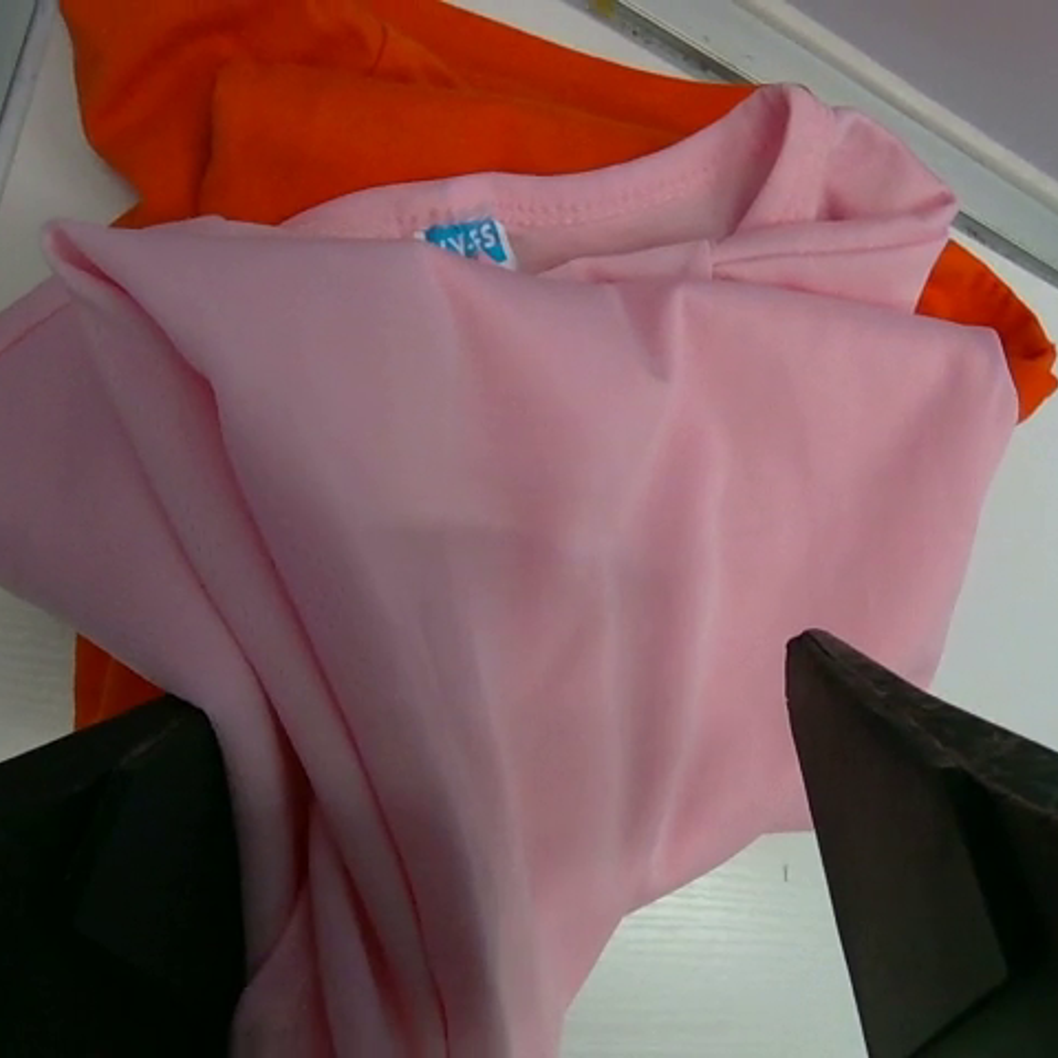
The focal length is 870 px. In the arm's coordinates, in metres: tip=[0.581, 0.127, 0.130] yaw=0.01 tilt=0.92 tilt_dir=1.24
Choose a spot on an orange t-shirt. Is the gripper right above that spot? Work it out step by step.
Orange t-shirt: at (258, 111)
Spot straight below the gripper: (538, 627)
Gap right in the image ≈ -0.044 m
Gap up in the image ≈ 0.107 m
Image right, in the arm's axes = (cos(yaw), sin(yaw)) = (cos(0.01), sin(0.01)) = (1.000, 0.010)
Image up, in the arm's axes = (-sin(yaw), cos(yaw)) = (-0.010, 1.000)
Move = gap right × image right + gap up × image up = -0.044 × (1.000, 0.010) + 0.107 × (-0.010, 1.000) = (-0.045, 0.107) m
Target = tip + move = (0.581, 0.127) + (-0.045, 0.107) = (0.536, 0.234) m
Length of the move = √((-0.045)² + 0.107²) = 0.116 m
Lined up (within 0.02 m)? 0.116 ≥ 0.02, so no
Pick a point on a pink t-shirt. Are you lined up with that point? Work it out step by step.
Pink t-shirt: at (479, 534)
Spot straight below the gripper: (538, 627)
Gap right in the image ≈ -0.013 m
Gap up in the image ≈ 0.017 m
Image right, in the arm's axes = (cos(yaw), sin(yaw)) = (cos(0.01), sin(0.01)) = (1.000, 0.010)
Image up, in the arm's axes = (-sin(yaw), cos(yaw)) = (-0.010, 1.000)
Move = gap right × image right + gap up × image up = -0.013 × (1.000, 0.010) + 0.017 × (-0.010, 1.000) = (-0.013, 0.017) m
Target = tip + move = (0.581, 0.127) + (-0.013, 0.017) = (0.568, 0.144) m
Length of the move = √((-0.013)² + 0.017²) = 0.021 m
Lined up (within 0.02 m)? 0.021 ≥ 0.02, so no
